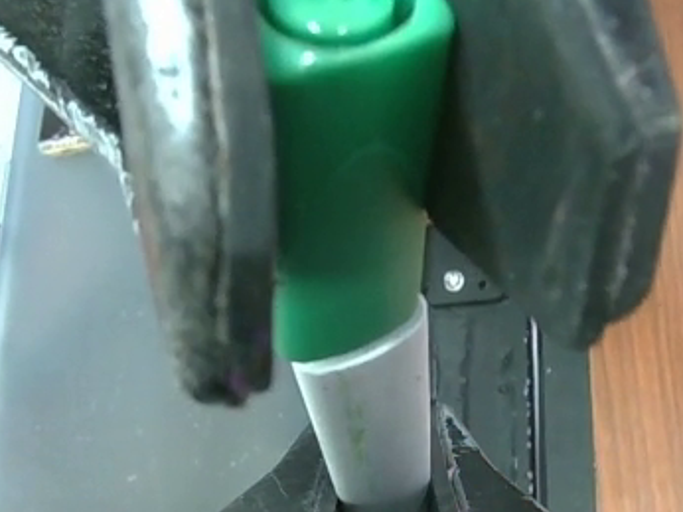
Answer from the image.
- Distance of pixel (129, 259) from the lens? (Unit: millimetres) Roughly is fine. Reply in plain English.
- The distance from the camera to pixel (129, 259) is 663 millimeters.
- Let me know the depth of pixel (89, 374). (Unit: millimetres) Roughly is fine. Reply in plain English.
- Pixel (89, 374) sits 649 millimeters from the camera.
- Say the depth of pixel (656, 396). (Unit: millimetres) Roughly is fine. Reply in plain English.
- The distance from the camera to pixel (656, 396) comes out to 428 millimeters.
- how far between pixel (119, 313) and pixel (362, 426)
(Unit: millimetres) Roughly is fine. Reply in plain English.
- The direct distance between pixel (119, 313) and pixel (362, 426) works out to 595 millimeters.
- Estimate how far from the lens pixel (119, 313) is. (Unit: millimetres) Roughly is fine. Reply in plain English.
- The range from the camera to pixel (119, 313) is 652 millimeters.
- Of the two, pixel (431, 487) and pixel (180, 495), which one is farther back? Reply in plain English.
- When pixel (431, 487) and pixel (180, 495) are compared by camera distance, the farther is pixel (180, 495).
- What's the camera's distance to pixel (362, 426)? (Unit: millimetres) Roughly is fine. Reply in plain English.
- Pixel (362, 426) sits 87 millimeters from the camera.
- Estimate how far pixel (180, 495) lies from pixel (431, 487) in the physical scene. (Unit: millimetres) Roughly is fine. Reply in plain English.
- The vector from pixel (431, 487) to pixel (180, 495) has a length of 504 millimeters.
